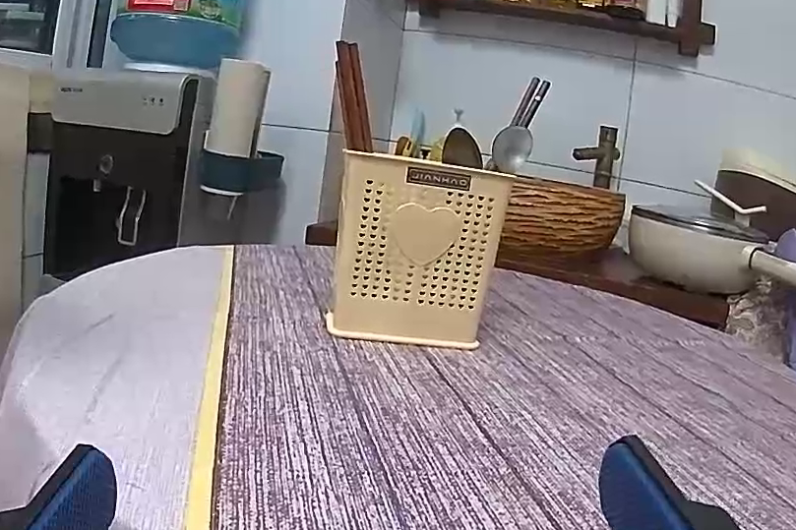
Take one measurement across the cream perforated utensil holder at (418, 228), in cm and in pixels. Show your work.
Physical span ≈ 13.1 cm
Edge pixels: (337, 242), (494, 260)
Apparent span = √((494 − 337)² + (260 − 242)²) = 158 px
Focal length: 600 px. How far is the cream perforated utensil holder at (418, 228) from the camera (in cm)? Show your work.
Distance from the camera = focal length × physical span ÷ apparent span = 600 × 13.1 ÷ 158 = 49.7 cm
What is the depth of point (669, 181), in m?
1.298
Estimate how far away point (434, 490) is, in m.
0.285
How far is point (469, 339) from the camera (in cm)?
51.3
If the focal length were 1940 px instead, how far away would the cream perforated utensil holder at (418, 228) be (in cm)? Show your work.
Distance from the camera = focal length × physical span ÷ apparent span = 1940 × 13.1 ÷ 158 = 160.8 cm
